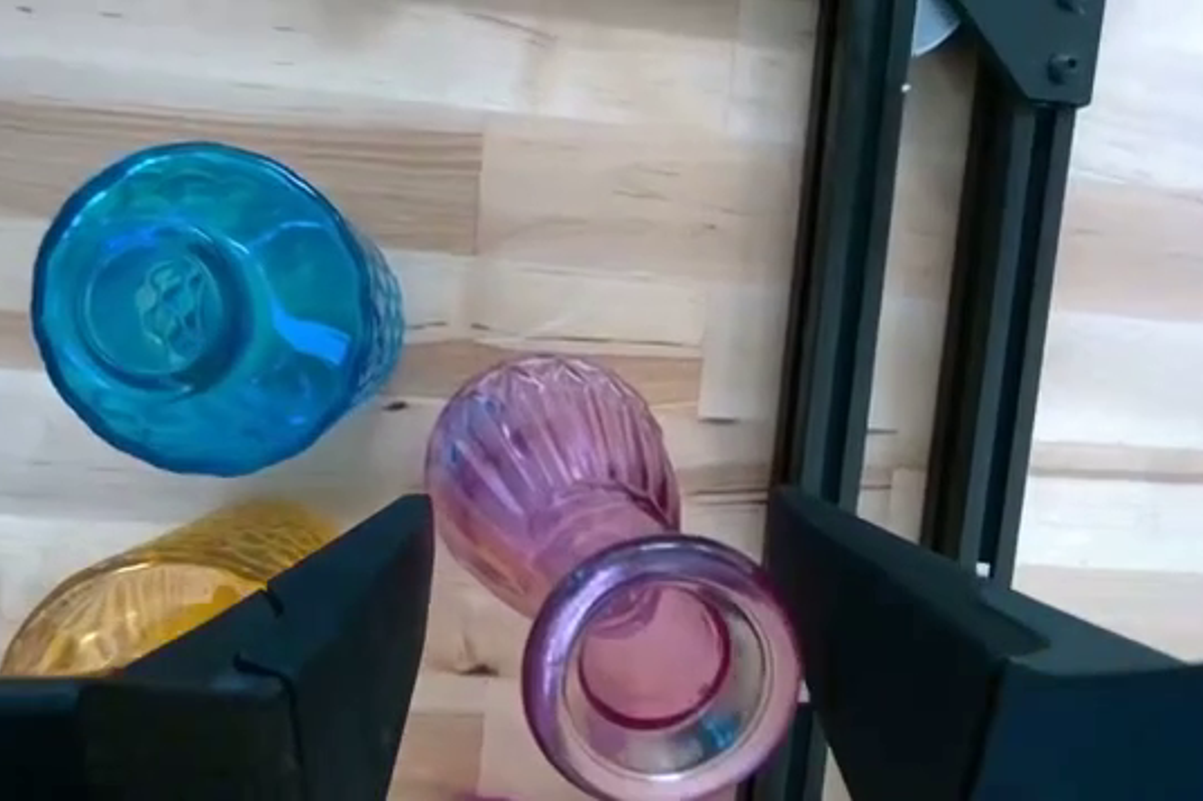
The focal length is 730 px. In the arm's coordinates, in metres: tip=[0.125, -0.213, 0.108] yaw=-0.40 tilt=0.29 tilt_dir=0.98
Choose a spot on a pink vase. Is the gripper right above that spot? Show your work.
Pink vase: pixel (660, 654)
Spot straight below the gripper: (603, 521)
Gap right in the picture: about 0.006 m
Gap up in the picture: about -0.014 m
Picture right, in the arm's axes = (cos(yaw), sin(yaw)) = (cos(-0.40), sin(-0.40)) = (0.921, -0.389)
Picture up, in the arm's axes = (-sin(yaw), cos(yaw)) = (0.389, 0.921)
Move = gap right * picture right + gap up * picture up = 0.006 * (0.921, -0.389) + (-0.014) * (0.389, 0.921) = (0.000, -0.015) m
Goal = tip + move = (0.125, -0.213) + (0.000, -0.015) = (0.125, -0.228) m
Length of the move = sqrt(0.000^2 + (-0.015)^2) = 0.015 m
Lined up (within 0.02 m)? 0.015 < 0.02, so yes
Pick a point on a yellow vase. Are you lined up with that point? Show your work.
Yellow vase: pixel (142, 597)
Spot straight below the gripper: (603, 521)
Gap right in the picture: about -0.086 m
Gap up in the picture: about -0.023 m
Picture right, in the arm's axes = (cos(yaw), sin(yaw)) = (cos(-0.40), sin(-0.40)) = (0.921, -0.389)
Picture up, in the arm's axes = (-sin(yaw), cos(yaw)) = (0.389, 0.921)
Move = gap right * picture right + gap up * picture up = -0.086 * (0.921, -0.389) + (-0.023) * (0.389, 0.921) = (-0.088, 0.012) m
Goal = tip + move = (0.125, -0.213) + (-0.088, 0.012) = (0.037, -0.201) m
Length of the move = sqrt((-0.088)^2 + 0.012^2) = 0.089 m
Lined up (within 0.02 m)? 0.089 >= 0.02, so no
